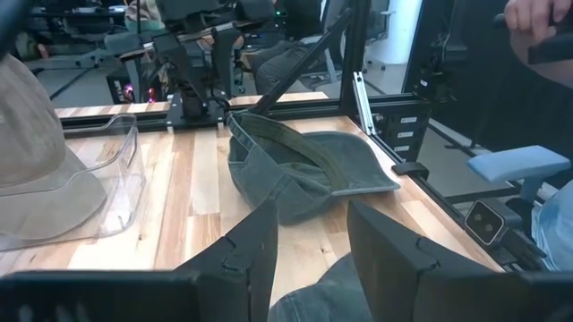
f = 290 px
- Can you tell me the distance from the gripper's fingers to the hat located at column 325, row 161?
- 15.5 inches.
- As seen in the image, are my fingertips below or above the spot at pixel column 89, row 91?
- Below.
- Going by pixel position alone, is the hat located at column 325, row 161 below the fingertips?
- No.
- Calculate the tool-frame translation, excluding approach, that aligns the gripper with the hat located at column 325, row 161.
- 2.1 inches to the right, 4.4 inches down.
